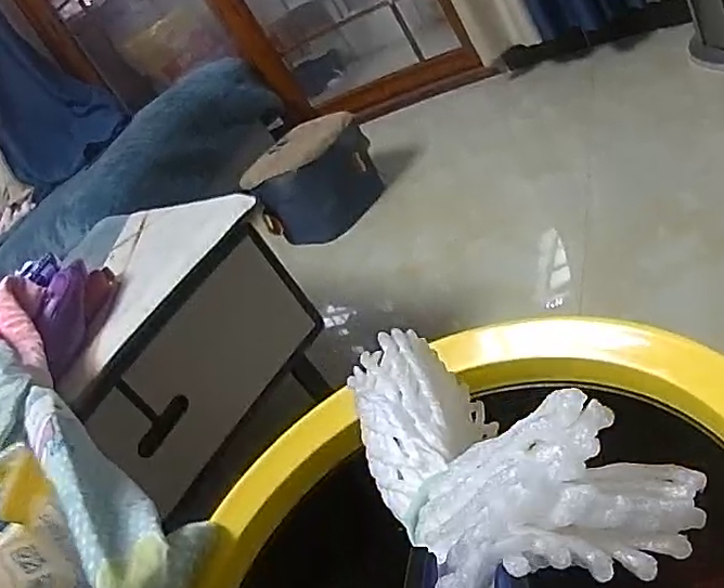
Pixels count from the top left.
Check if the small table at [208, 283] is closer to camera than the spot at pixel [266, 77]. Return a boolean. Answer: True
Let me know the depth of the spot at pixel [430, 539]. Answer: Roughly 12 centimeters
